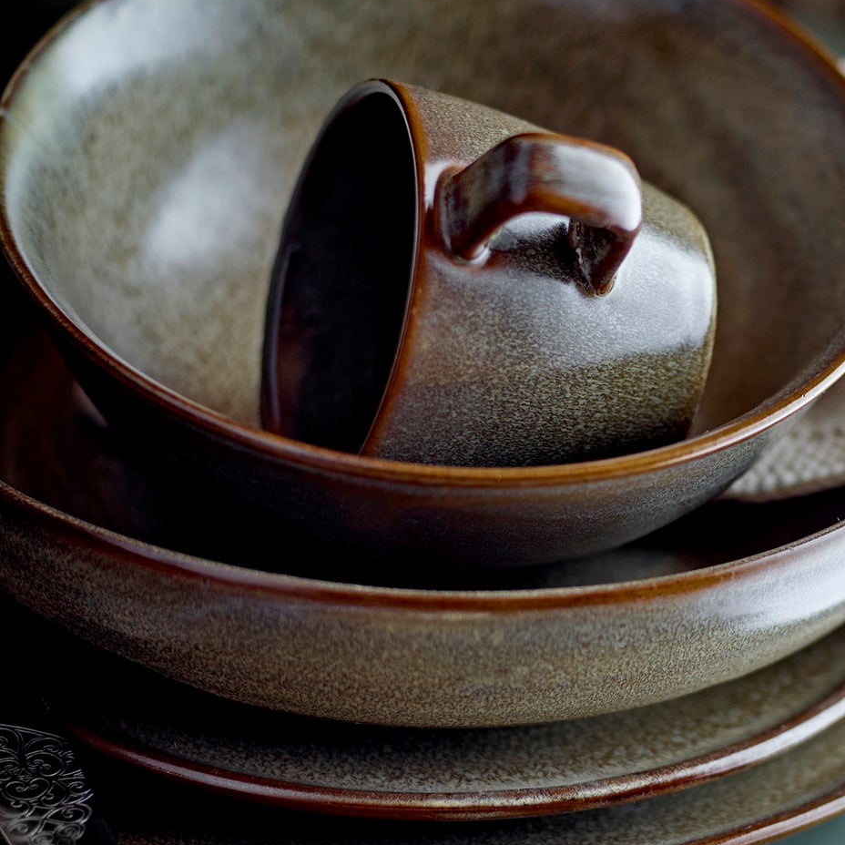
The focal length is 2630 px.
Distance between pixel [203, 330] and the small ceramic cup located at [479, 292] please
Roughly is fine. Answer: Approximately 121 millimetres.
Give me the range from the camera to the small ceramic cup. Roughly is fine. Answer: It's about 514 millimetres away.
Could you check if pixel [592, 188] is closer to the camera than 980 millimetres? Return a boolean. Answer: true
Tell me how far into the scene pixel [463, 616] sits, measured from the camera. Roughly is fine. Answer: About 476 millimetres.
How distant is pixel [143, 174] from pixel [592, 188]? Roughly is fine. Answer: About 154 millimetres, straight-line.
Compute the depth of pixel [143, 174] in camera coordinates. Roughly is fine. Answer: Pixel [143, 174] sits about 603 millimetres away.
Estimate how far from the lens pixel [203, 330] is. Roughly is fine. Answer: Around 612 millimetres.
